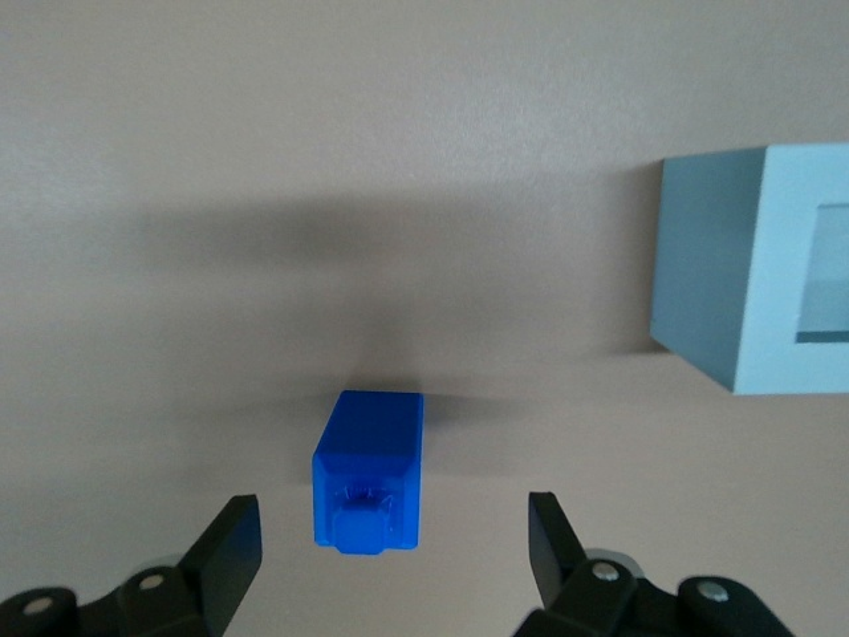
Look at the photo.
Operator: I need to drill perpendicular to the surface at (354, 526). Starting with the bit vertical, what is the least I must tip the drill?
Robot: About 5°.
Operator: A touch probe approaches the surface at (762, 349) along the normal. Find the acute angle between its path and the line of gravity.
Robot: About 3°.
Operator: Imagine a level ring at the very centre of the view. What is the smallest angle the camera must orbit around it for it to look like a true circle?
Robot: About 15°.
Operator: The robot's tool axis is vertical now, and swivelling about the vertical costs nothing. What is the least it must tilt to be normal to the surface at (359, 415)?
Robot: About 87°.
